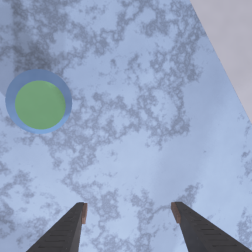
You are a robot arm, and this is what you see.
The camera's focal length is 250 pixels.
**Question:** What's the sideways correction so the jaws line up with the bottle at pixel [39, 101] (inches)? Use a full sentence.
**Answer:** The left/right gap between the gripper fingers and the bottle at pixel [39, 101] measures 2.2 inches to the left.

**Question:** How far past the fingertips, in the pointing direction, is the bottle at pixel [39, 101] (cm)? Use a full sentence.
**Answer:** Ignoring sideways offset, the bottle at pixel [39, 101] is ahead of the fingertips along the gripper's pointing direction by 2.5 centimetres.

